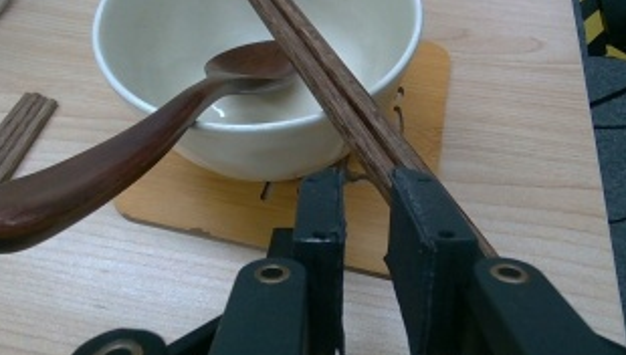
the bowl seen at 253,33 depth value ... 0.222 meters
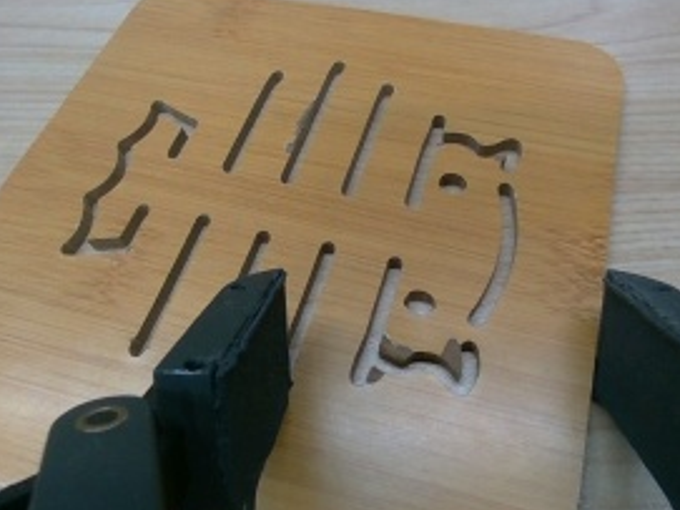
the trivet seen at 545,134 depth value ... 0.129 meters
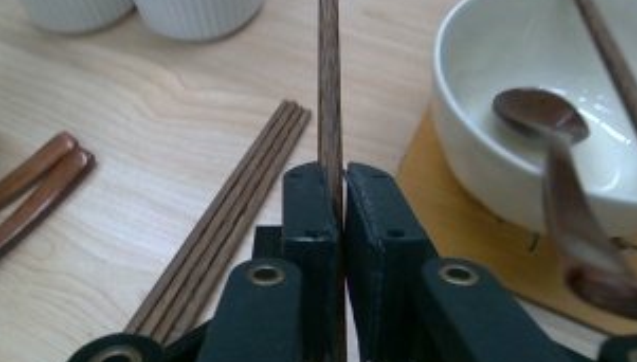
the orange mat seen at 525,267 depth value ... 0.203 meters
